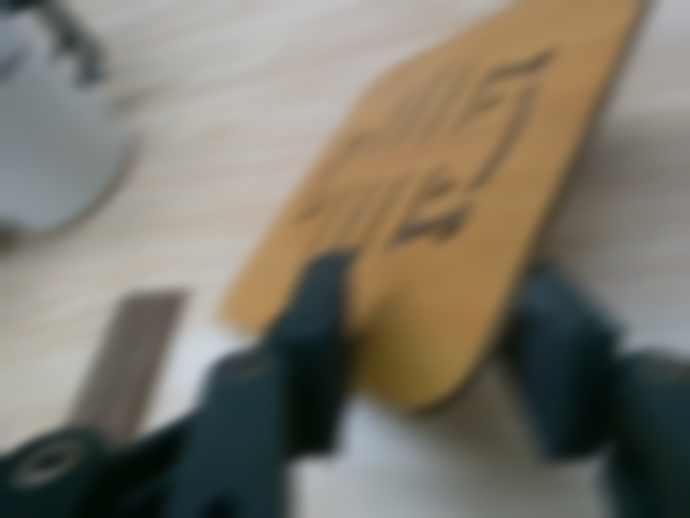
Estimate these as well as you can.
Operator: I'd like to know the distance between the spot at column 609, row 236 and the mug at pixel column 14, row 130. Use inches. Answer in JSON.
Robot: {"value_in": 10.2}
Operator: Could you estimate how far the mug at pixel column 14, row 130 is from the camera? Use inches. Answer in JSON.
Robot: {"value_in": 9.1}
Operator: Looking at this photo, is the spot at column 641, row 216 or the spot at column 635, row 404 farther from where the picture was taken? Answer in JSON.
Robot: {"value": "spot at column 641, row 216"}
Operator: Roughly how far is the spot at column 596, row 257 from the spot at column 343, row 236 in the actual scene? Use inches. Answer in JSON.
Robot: {"value_in": 3.3}
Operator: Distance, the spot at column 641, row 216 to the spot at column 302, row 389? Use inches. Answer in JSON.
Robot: {"value_in": 5.2}
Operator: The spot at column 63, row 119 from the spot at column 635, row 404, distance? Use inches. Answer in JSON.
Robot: {"value_in": 10.8}
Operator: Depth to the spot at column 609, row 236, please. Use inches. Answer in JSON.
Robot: {"value_in": 5.8}
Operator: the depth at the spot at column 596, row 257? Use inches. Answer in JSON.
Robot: {"value_in": 5.8}
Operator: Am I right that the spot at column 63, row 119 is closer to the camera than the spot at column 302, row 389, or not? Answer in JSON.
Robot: {"value": false}
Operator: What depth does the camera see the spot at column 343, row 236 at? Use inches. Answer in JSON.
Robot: {"value_in": 6.1}
